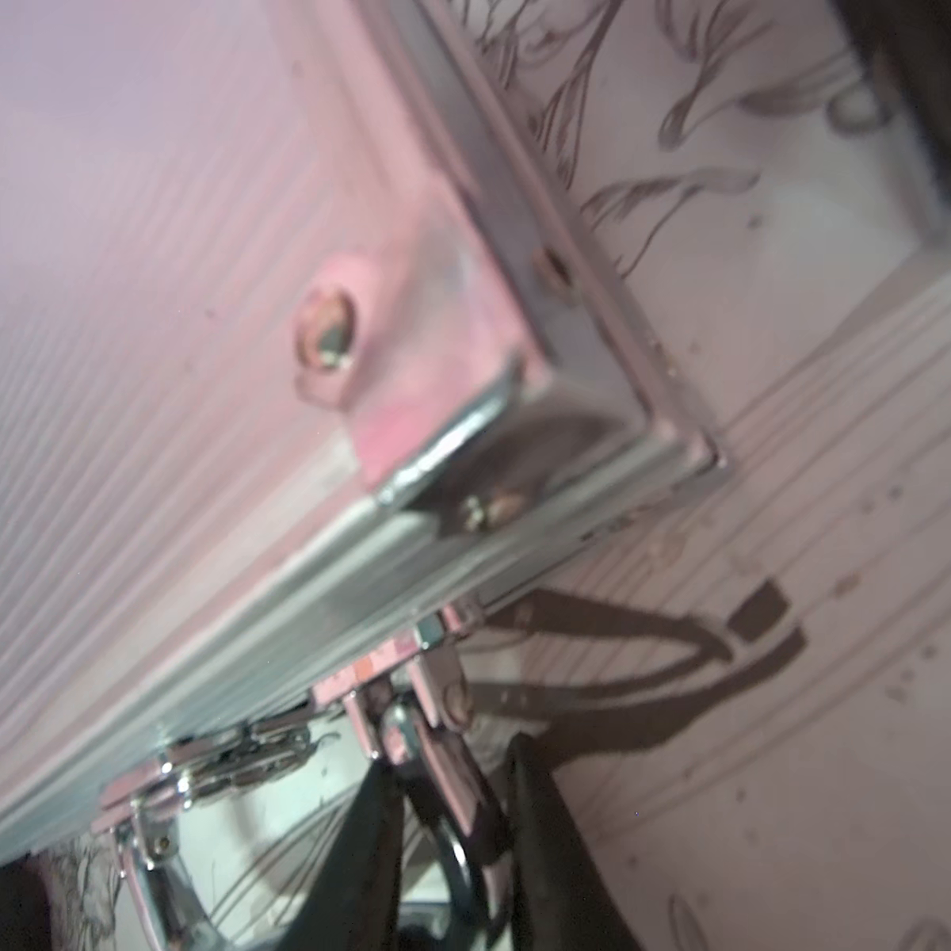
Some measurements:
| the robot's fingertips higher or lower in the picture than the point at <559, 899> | Higher. |
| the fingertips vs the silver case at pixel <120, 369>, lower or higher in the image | Lower. |
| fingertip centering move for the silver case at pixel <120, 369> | 49 mm left, then 65 mm up. |
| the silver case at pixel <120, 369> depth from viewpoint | 77 mm. |
